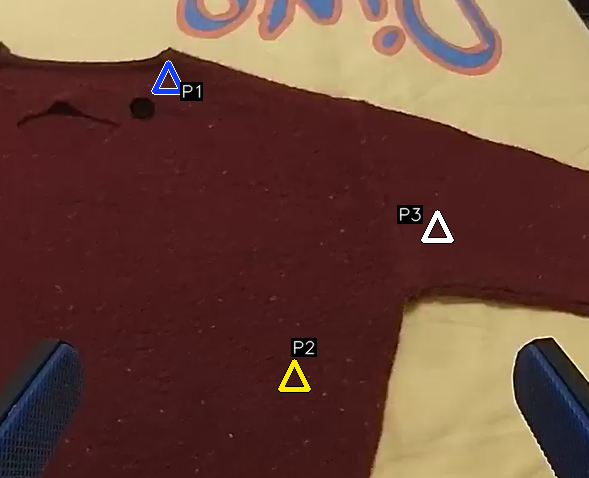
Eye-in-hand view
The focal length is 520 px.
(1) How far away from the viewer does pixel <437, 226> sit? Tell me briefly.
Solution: 0.396 meters, roughly.
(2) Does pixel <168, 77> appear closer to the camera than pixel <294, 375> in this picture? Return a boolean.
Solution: false
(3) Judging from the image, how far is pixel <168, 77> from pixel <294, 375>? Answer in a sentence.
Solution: I'd say 0.273 meters.
